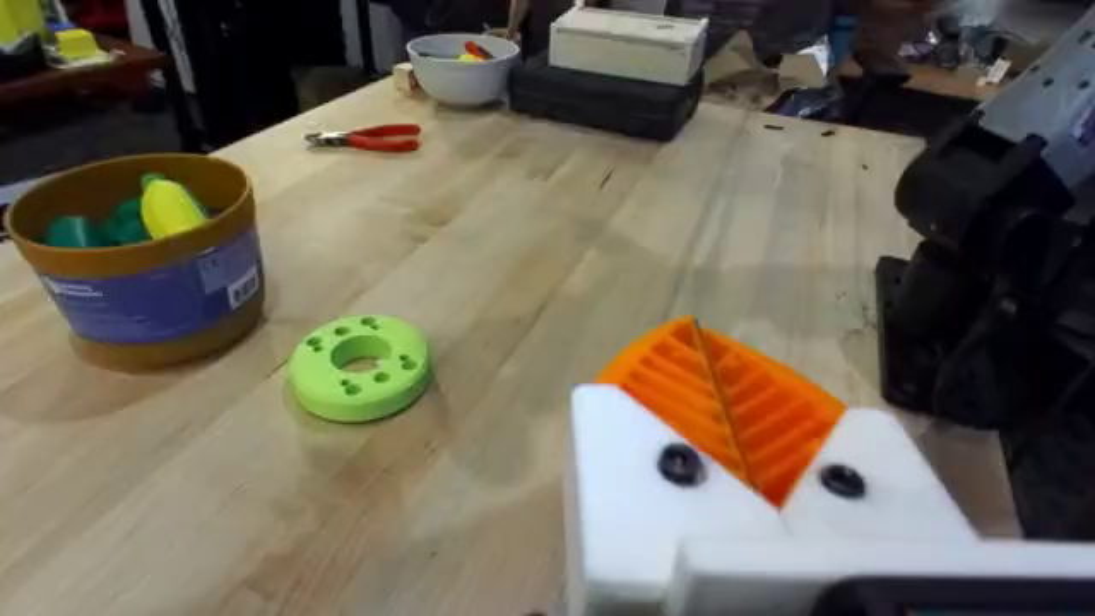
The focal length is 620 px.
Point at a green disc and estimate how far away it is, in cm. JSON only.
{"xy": [344, 394], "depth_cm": 37.2}
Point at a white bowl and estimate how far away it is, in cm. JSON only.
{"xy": [466, 84], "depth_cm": 81.3}
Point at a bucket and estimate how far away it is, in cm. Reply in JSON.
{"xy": [158, 298], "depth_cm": 37.4}
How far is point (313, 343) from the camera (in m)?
0.41
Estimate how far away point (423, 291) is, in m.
0.50
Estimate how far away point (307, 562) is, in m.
0.31
